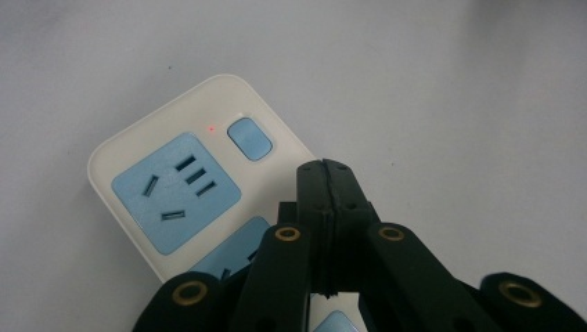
Q: With the gripper at the image centre, which of its sides is more likely to bump the outermost blue socket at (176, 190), left or right?
A: left
Q: Ignoring the half of the frame that the outermost blue socket is in, which half remains to look at, left or right?
A: right
